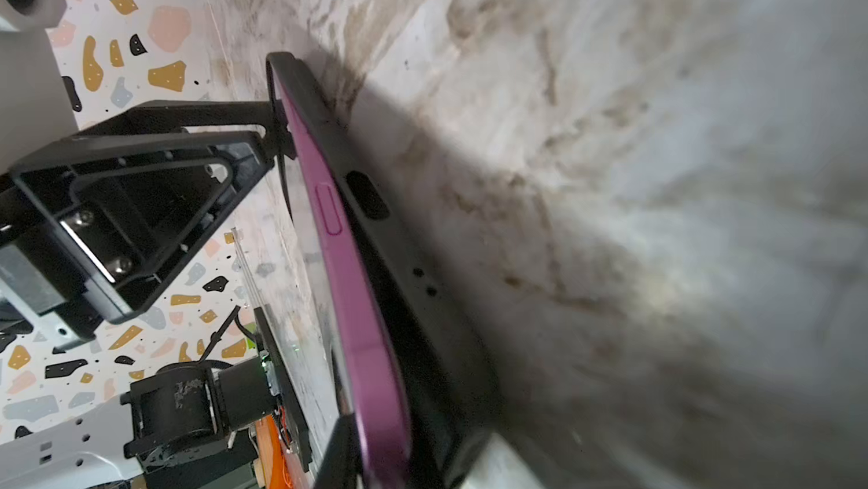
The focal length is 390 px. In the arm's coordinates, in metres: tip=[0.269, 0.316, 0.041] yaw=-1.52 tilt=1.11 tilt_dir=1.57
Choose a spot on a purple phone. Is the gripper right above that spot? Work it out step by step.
Purple phone: pixel (353, 331)
Going straight down, the gripper lands at: (459, 393)
Gap right in the picture: about 0.005 m (measured parallel to the ground, though from here the point appears left of the landing spot)
Gap up in the picture: about 0.036 m
Picture right, in the arm's axes = (cos(yaw), sin(yaw)) = (cos(-1.52), sin(-1.52)) = (0.051, -0.999)
Picture up, in the arm's axes = (-sin(yaw), cos(yaw)) = (0.999, 0.051)
Move = gap right * picture right + gap up * picture up = 0.005 * (0.051, -0.999) + 0.036 * (0.999, 0.051) = (0.036, -0.003) m
Goal = tip + move = (0.269, 0.316) + (0.036, -0.003) = (0.305, 0.313) m
Length of the move = sqrt(0.036^2 + (-0.003)^2) = 0.036 m
Lined up (within 0.02 m)? 0.036 >= 0.02, so no
